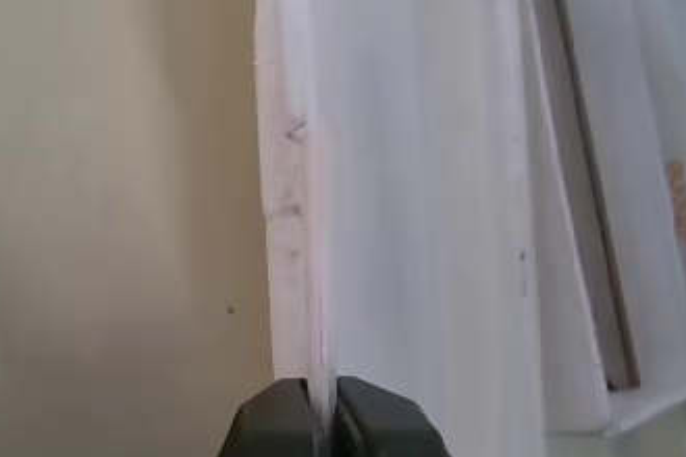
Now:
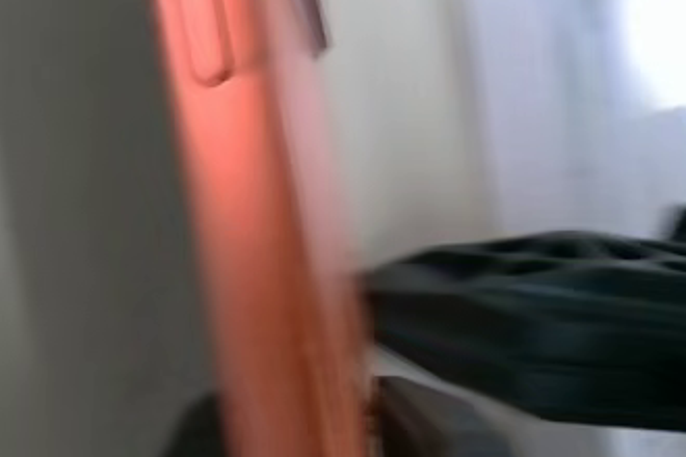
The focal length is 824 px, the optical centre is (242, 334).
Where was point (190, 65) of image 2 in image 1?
moved
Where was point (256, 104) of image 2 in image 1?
moved
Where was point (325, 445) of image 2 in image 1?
moved
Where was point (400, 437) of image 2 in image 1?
on the gripper
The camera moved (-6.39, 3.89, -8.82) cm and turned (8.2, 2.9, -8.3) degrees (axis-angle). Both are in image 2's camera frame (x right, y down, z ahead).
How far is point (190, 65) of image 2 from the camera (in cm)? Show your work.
Match in image 1: it moved, so can't triangulate
Depth: about 6.2 cm
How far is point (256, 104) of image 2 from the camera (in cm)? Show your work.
Match in image 1: it moved, so can't triangulate
Depth: about 6.1 cm
